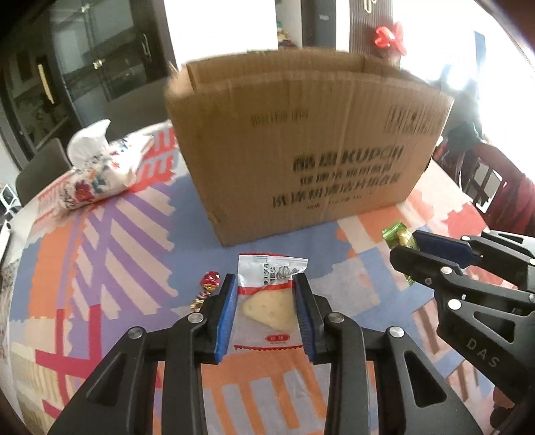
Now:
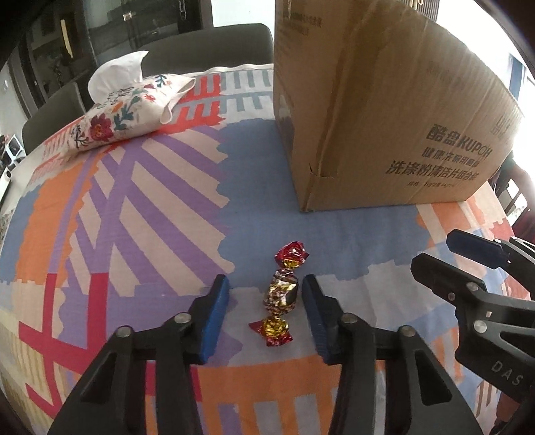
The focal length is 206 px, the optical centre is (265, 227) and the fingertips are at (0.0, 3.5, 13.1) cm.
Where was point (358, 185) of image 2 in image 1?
[254, 221]
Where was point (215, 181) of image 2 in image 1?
[165, 231]
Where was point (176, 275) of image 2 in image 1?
[142, 301]
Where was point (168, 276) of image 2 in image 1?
[138, 302]
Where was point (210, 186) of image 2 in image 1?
[162, 235]
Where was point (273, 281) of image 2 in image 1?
[196, 301]
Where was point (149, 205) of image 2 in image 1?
[123, 252]
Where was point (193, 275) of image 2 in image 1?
[152, 301]
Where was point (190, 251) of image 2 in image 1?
[150, 284]
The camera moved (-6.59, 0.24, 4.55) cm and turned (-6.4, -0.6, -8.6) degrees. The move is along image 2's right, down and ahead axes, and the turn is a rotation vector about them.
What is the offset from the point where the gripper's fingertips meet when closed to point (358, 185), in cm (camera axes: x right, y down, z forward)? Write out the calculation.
In image 1: (254, 221)
Lens distortion: too large to triangulate
Depth by eye ≈ 12.4 cm
Right of the camera ≈ 6.2 cm
Down from the camera ≈ -2.7 cm
From the fingertips = (right, down, depth) − fingertips = (6.2, -2.7, 12.4) − (0.0, 3.5, 13.1) = (6.2, -6.2, -0.7) cm
Between the fingers? no
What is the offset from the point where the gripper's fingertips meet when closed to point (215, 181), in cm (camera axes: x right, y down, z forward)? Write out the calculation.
In image 1: (165, 231)
Lens distortion: too large to triangulate
Depth by eye ≈ 16.9 cm
Right of the camera ≈ -4.3 cm
Down from the camera ≈ -3.9 cm
From the fingertips = (right, down, depth) − fingertips = (-4.3, -3.9, 16.9) − (0.0, 3.5, 13.1) = (-4.3, -7.4, 3.8) cm
Between the fingers? no
